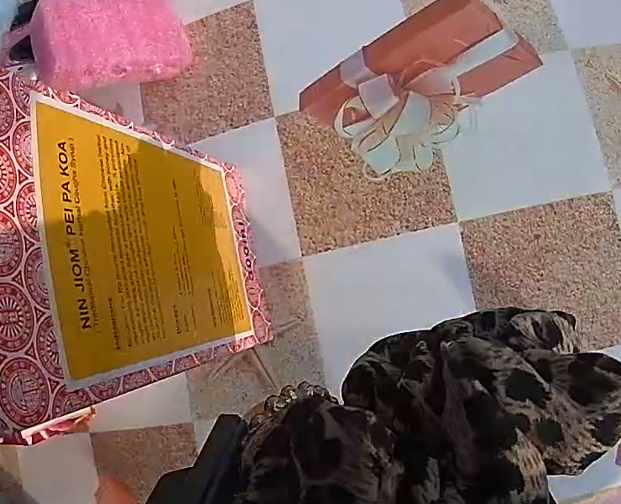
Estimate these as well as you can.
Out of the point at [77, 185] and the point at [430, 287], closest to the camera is the point at [77, 185].
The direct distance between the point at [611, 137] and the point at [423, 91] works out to 8.2 cm.
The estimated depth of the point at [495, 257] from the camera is 19.7 cm.
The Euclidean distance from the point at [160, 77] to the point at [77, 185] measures 12.7 cm.
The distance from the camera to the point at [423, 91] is 20.8 cm.
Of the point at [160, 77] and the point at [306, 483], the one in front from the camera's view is the point at [306, 483].
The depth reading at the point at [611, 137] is 18.5 cm.
